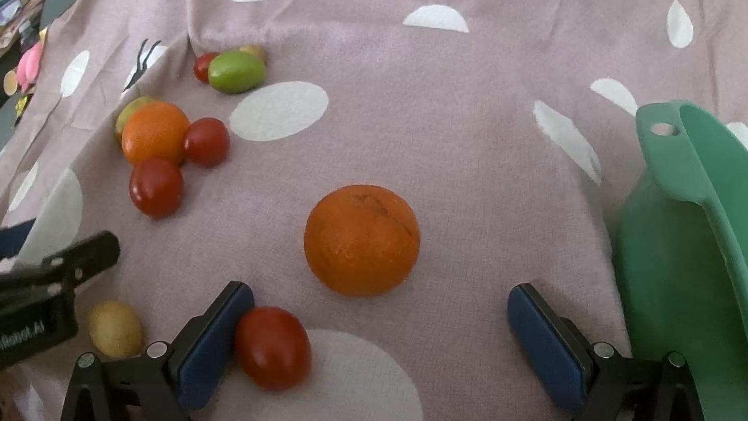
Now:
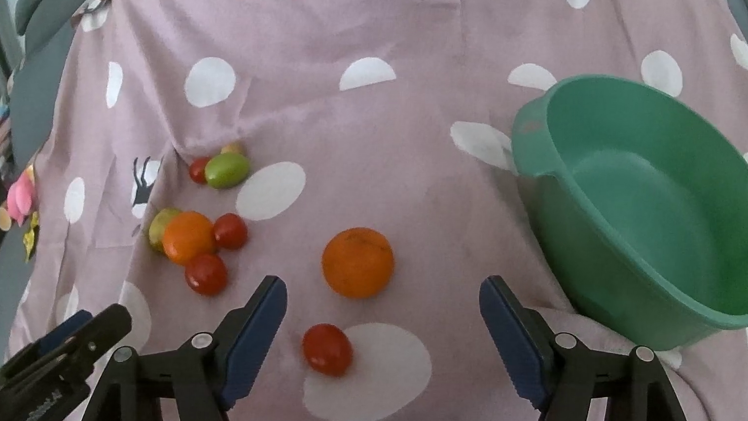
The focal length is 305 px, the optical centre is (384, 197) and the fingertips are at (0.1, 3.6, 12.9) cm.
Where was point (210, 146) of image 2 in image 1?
[228, 43]
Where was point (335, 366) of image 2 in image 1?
[276, 377]
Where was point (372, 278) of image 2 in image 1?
[374, 265]
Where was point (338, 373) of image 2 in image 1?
[278, 388]
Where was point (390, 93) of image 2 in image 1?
[460, 45]
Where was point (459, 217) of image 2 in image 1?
[519, 217]
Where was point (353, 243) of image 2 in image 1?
[365, 207]
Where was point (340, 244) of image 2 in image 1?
[345, 203]
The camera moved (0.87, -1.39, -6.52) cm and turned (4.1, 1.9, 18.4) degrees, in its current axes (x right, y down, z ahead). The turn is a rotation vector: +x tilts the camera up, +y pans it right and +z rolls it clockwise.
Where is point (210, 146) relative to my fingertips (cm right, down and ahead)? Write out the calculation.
Match in image 1: (228, 43)
Lens distortion: too large to triangulate
Estimated depth ≈ 28.6 cm
Right of the camera ≈ -18.7 cm
Down from the camera ≈ -5.5 cm
Offset = (right, down, depth) - fingertips = (-18.7, -5.5, 28.6) - (0.1, 3.6, 12.9) = (-18.8, -9.1, 15.7) cm
Would the fingertips close on that exact spot? no
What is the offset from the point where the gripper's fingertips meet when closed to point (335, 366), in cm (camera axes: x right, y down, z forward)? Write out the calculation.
Match in image 1: (276, 377)
Lens distortion: too large to triangulate
Estimated depth ≈ 13.7 cm
Right of the camera ≈ -2.5 cm
Down from the camera ≈ 8.6 cm
Offset = (right, down, depth) - fingertips = (-2.5, 8.6, 13.7) - (0.1, 3.6, 12.9) = (-2.6, 5.0, 0.8) cm
Would the fingertips close on that exact spot? no
